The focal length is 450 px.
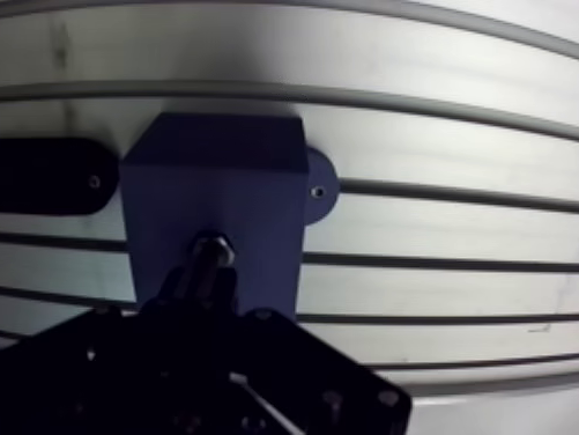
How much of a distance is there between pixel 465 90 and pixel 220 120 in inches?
5.09

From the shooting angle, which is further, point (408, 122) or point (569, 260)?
point (569, 260)

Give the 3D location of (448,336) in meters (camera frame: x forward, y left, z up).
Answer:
(0.307, -0.119, -0.088)

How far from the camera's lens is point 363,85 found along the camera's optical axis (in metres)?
0.216

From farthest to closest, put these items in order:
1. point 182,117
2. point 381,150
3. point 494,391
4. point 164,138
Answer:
point 494,391, point 381,150, point 182,117, point 164,138

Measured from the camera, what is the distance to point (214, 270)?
16.2cm

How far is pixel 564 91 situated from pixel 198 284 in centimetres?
22.5

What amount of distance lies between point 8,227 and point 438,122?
0.904 ft

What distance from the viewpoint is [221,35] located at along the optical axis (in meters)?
0.202

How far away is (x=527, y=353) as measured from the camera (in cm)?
32.3

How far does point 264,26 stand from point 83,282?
0.664 ft

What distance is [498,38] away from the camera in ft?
0.663

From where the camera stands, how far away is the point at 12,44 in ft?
0.642

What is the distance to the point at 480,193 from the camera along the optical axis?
0.255 m

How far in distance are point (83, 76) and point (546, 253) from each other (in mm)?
311

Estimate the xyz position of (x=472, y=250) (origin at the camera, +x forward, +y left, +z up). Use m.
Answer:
(0.268, -0.118, -0.021)

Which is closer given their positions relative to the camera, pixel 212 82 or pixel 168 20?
pixel 168 20

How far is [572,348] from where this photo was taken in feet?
1.070

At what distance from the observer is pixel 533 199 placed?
0.258 metres

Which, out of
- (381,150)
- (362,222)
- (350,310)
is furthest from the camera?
(350,310)

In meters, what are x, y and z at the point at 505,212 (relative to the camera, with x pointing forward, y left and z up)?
(0.255, -0.135, 0.004)

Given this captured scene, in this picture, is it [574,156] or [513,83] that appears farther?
[574,156]

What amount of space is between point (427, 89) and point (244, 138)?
0.100 metres
